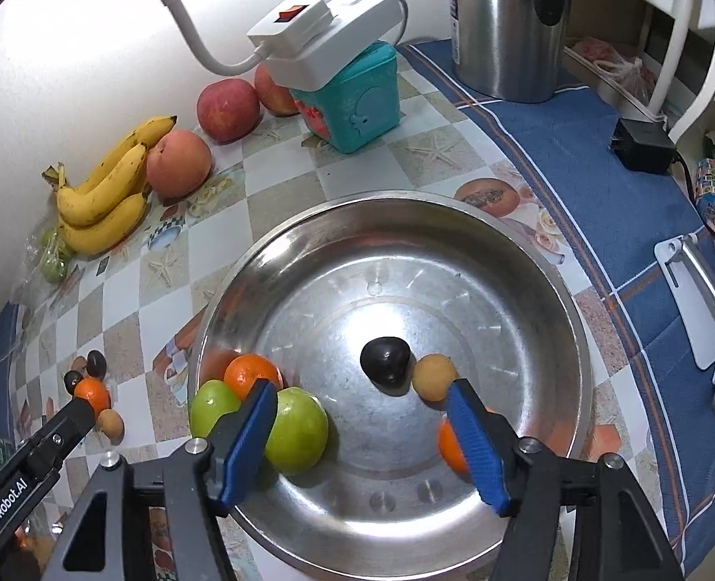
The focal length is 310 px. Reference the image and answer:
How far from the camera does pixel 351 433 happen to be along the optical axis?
0.17 meters

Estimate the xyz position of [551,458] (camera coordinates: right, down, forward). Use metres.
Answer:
(0.050, 0.043, 0.061)

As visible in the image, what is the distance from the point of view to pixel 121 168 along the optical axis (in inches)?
9.80

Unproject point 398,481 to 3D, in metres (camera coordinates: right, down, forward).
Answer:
(0.024, 0.112, 0.158)

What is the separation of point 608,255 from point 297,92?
277 mm

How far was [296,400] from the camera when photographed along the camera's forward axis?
6.08 inches

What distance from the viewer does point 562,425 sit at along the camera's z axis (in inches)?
5.08

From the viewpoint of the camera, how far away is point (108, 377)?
22.7 cm

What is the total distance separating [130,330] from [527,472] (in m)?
0.31

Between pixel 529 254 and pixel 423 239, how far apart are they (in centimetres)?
7.0

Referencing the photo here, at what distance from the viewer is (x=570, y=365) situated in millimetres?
137

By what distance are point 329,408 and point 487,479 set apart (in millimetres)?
130

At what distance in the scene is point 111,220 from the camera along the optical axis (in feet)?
0.89

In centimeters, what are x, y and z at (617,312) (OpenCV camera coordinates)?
(18.2, 1.3, 16.3)

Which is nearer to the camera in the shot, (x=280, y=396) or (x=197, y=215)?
(x=280, y=396)

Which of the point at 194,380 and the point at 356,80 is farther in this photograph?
the point at 356,80

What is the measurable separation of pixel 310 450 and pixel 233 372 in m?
0.07

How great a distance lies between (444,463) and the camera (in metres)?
0.16

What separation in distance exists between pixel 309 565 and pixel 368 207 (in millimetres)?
218

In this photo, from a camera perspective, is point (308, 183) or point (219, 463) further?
point (308, 183)

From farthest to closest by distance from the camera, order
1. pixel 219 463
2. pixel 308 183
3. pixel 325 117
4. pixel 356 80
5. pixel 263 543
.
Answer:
1. pixel 308 183
2. pixel 325 117
3. pixel 356 80
4. pixel 263 543
5. pixel 219 463

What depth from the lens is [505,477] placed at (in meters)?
0.06

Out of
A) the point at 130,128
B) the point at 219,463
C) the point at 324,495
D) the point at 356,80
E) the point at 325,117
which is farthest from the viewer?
the point at 130,128
